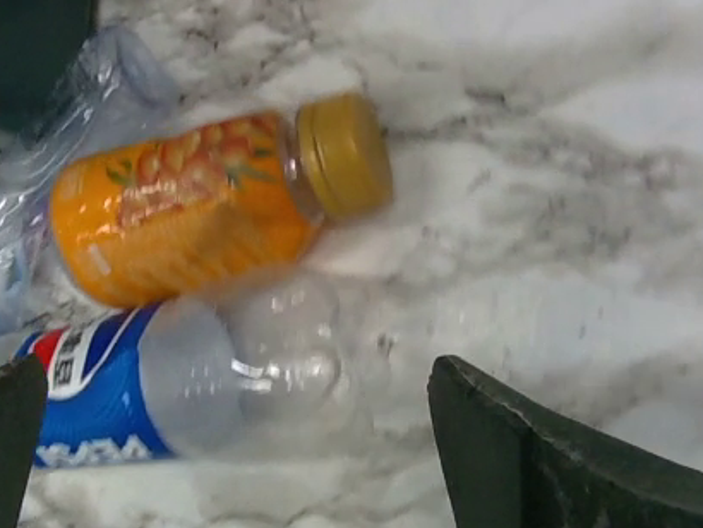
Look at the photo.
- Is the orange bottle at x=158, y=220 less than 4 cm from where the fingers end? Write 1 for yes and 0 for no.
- 0
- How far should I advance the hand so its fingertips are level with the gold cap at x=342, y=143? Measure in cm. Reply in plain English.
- It's 8.5 cm.
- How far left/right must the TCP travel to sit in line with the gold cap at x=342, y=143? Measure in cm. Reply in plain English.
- From here, 3.1 cm right.
